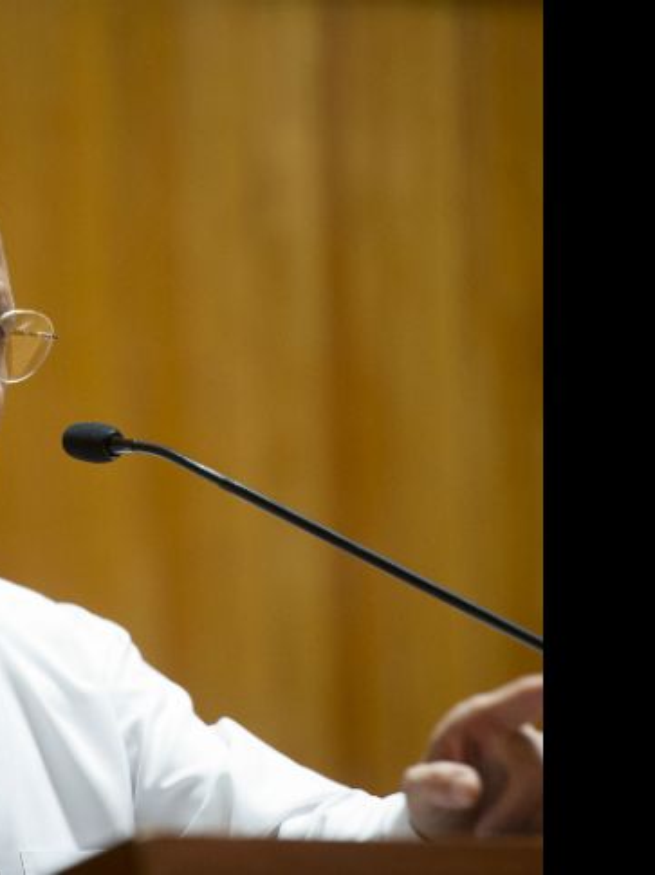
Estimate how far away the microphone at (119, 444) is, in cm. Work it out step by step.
Edge pixels: (60, 437), (541, 638)
Actual span across the line of sight ≈ 27.3 cm
Apparent span = √((541 - 60)² + (638 - 437)²) = 521 px
Focal length ≈ 7600 px
Depth = focal length · actual span / apparent span = 7600 · 27.3 / 521 = 398.2 cm
